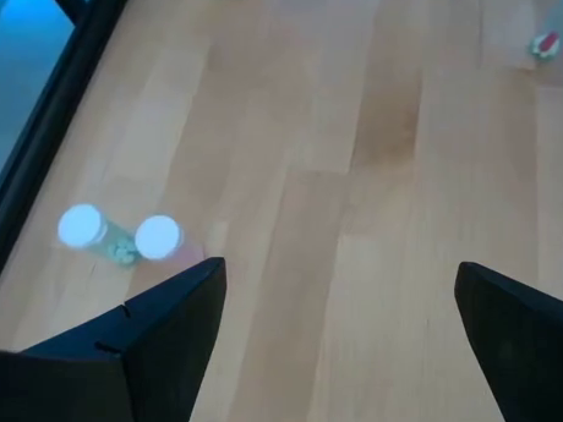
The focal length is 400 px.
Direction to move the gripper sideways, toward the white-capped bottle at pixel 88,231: left.
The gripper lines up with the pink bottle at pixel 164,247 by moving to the left.
